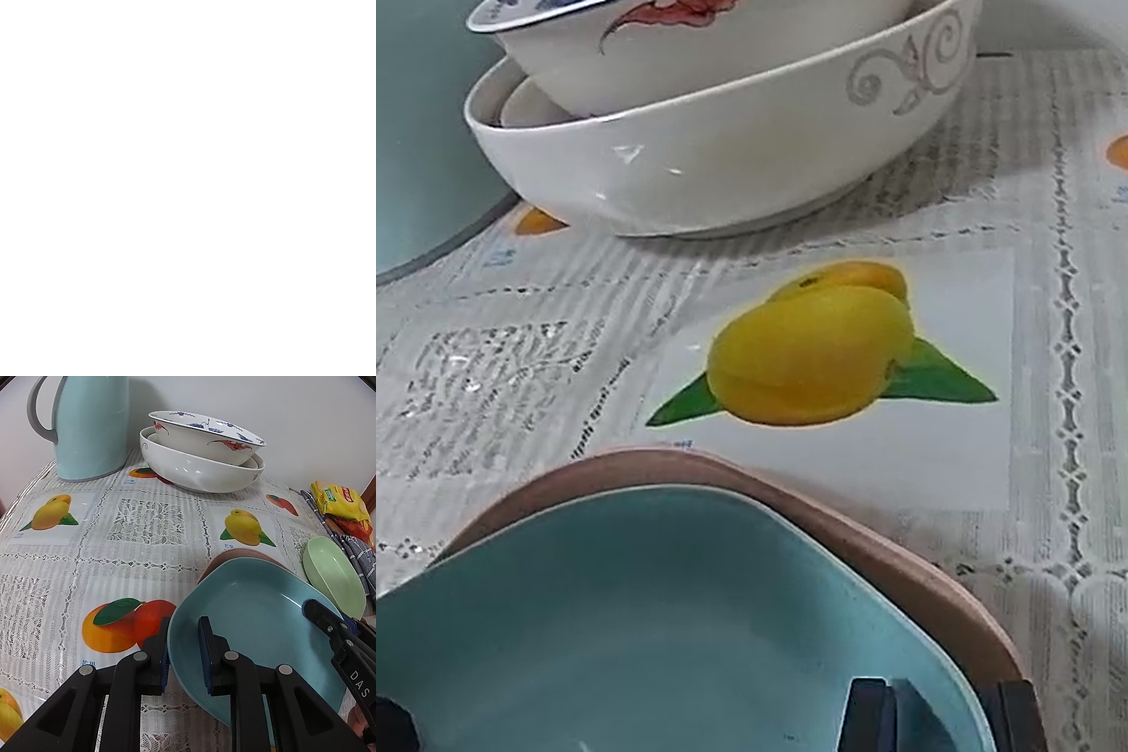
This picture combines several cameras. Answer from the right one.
**Which of the blue plate seen at 595,722 or the surface at 399,503 is the shorter distance from the camera?**
the blue plate seen at 595,722

**i need the depth for the surface at 870,88
(in millimeters)**
229 millimeters

**What is the depth value of the surface at 547,624 in millimeters?**
173 millimeters

**How much is the distance from the surface at 870,88 to the surface at 547,624 in millimeters?**
167 millimeters

**I want the one farther from the camera, the surface at 778,40 or the surface at 384,607.**
the surface at 778,40

